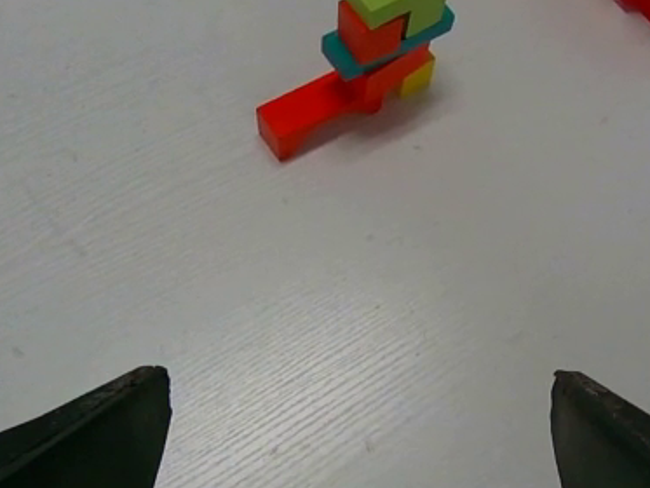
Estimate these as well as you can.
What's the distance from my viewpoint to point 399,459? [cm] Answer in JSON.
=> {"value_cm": 34.6}
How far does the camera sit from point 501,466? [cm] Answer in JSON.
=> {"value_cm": 34.5}
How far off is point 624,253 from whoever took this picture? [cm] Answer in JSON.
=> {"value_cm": 40.3}
